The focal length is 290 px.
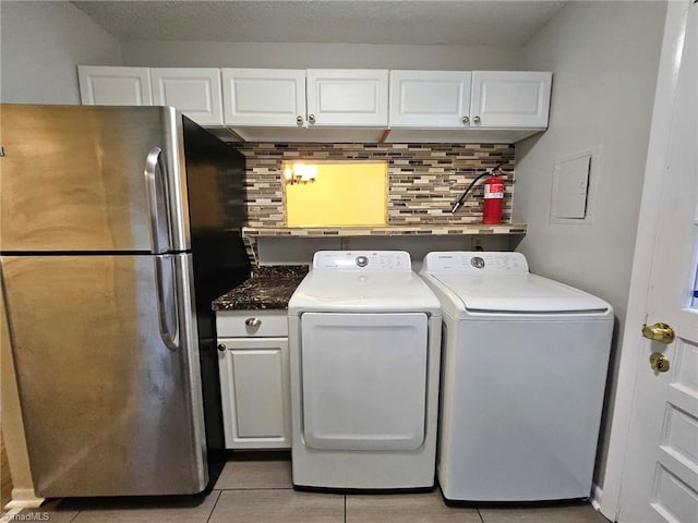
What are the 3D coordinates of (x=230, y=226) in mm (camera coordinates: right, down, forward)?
(-661, -198, 1645)

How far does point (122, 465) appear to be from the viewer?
1281 millimetres

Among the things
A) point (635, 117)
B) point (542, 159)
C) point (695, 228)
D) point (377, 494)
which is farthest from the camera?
point (542, 159)

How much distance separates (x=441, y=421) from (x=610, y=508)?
0.75 m

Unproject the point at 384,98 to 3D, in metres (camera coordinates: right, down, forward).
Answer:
(0.19, -0.87, 1.58)

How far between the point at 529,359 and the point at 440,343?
34cm

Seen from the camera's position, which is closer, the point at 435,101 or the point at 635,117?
the point at 635,117

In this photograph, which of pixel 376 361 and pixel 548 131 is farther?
pixel 548 131

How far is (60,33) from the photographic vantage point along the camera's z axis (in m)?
1.45

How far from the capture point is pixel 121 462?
128 centimetres

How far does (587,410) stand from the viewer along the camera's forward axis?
3.99 ft

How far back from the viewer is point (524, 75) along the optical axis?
1.57m

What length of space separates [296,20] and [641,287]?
2014mm

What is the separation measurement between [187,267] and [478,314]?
117 cm

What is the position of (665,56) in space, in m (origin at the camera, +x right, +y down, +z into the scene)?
(1.06, -0.68, 0.98)

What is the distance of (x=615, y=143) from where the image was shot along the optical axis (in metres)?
1.21

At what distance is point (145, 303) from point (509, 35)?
2.37 meters

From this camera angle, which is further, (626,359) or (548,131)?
(548,131)

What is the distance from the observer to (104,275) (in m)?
1.14

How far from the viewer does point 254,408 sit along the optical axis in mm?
1495

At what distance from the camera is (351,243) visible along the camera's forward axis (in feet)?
6.61

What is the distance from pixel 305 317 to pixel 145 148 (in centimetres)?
88

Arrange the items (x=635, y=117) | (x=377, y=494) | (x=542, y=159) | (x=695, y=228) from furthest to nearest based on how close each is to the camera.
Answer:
(x=542, y=159) → (x=377, y=494) → (x=635, y=117) → (x=695, y=228)
